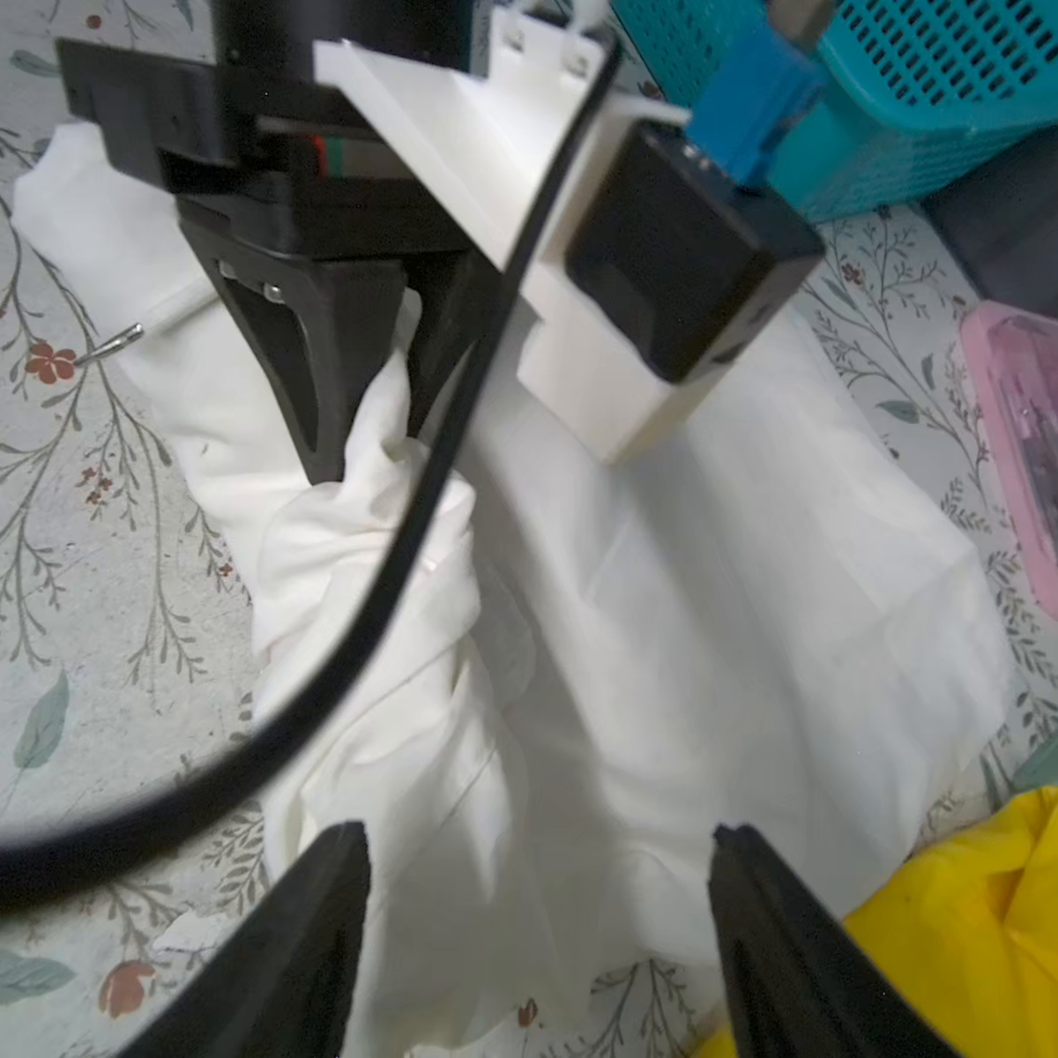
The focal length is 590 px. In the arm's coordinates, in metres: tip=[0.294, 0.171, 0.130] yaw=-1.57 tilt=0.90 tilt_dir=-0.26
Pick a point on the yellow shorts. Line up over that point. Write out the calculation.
Yellow shorts: pixel (1011, 936)
Spot straight below the gripper: (496, 837)
Gap right in the picture ≈ 0.240 m
Gap up in the picture ≈ -0.043 m
Picture right, in the arm's axes = (cos(yaw), sin(yaw)) = (cos(-1.57), sin(-1.57)) = (0.001, -1.000)
Picture up, in the arm's axes = (-sin(yaw), cos(yaw)) = (1.000, 0.001)
Move = gap right · picture right + gap up · picture up = 0.240 · (0.001, -1.000) + (-0.043) · (1.000, 0.001) = (-0.043, -0.240) m
New position = tip + move = (0.294, 0.171) + (-0.043, -0.240) = (0.251, -0.069) m
Length of the move = √((-0.043)² + (-0.240)²) = 0.244 m
Lined up to begin with (within 0.02 m)? 0.244 ≥ 0.02, so no
